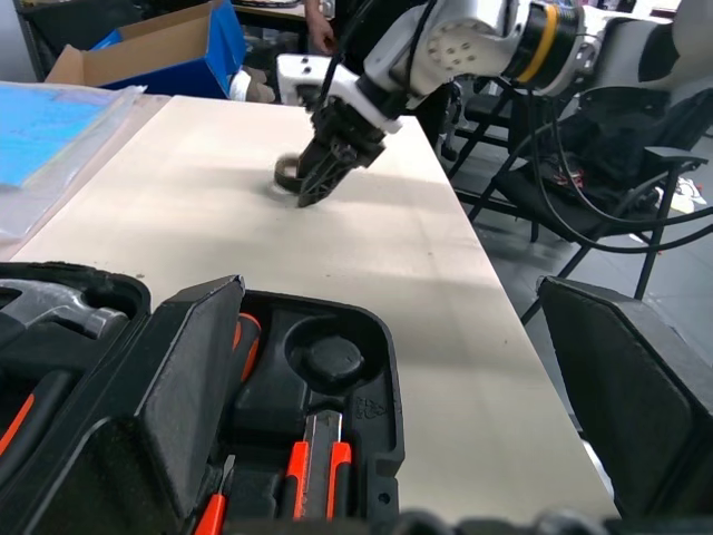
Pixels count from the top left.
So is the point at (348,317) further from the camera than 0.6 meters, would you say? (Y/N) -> N
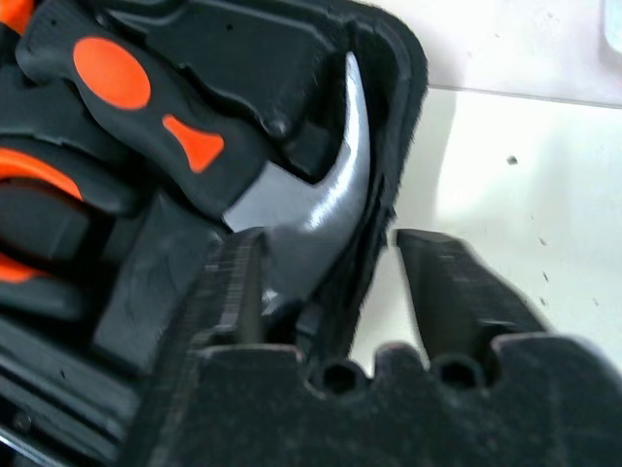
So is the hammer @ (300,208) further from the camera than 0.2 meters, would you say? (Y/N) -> N
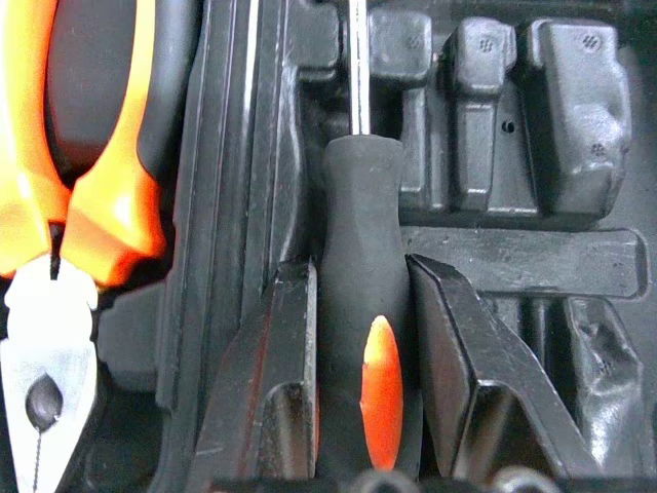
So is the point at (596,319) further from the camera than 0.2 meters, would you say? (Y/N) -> N
